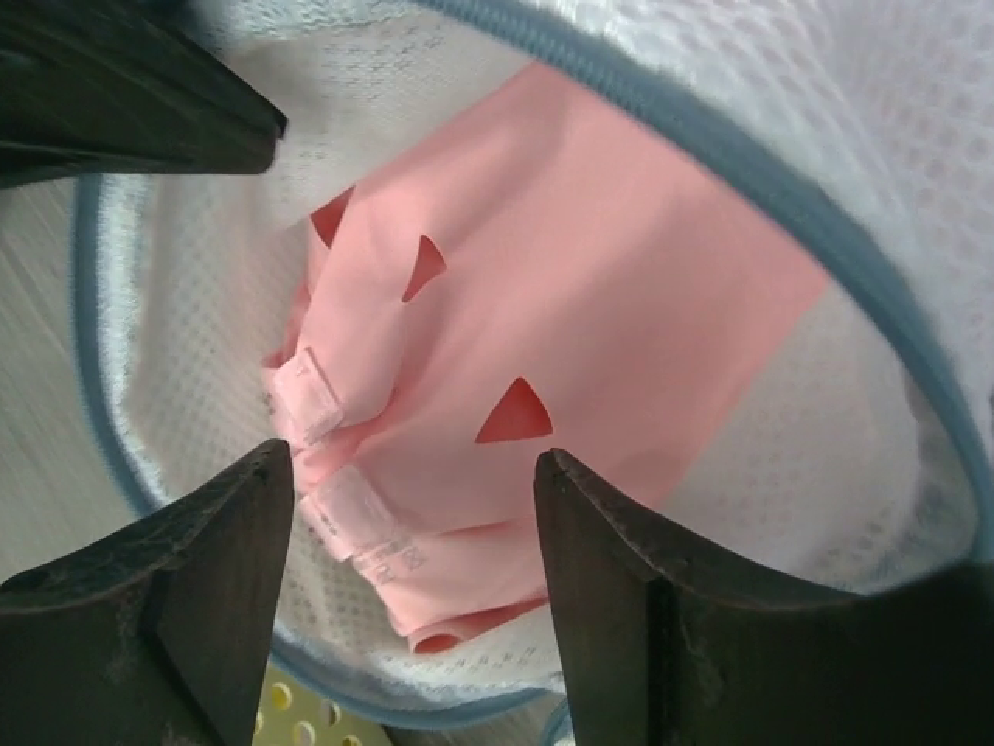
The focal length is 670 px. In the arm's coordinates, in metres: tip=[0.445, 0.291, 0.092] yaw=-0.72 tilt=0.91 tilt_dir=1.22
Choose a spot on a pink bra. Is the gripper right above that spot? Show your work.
Pink bra: at (555, 296)
Spot straight below the gripper: (438, 453)
Error right in the image ≈ 0.027 m
Error up in the image ≈ 0.038 m
Image right, in the arm's axes = (cos(yaw), sin(yaw)) = (cos(-0.72), sin(-0.72)) = (0.752, -0.659)
Image up, in the arm's axes = (-sin(yaw), cos(yaw)) = (0.659, 0.752)
Move = error right · image right + error up · image up = 0.027 · (0.752, -0.659) + 0.038 · (0.659, 0.752) = (0.045, 0.011) m
Goal = tip + move = (0.445, 0.291) + (0.045, 0.011) = (0.490, 0.302) m
Distance to move = √(0.045² + 0.011²) = 0.046 m
Lined up (within 0.02 m)? 0.046 ≥ 0.02, so no
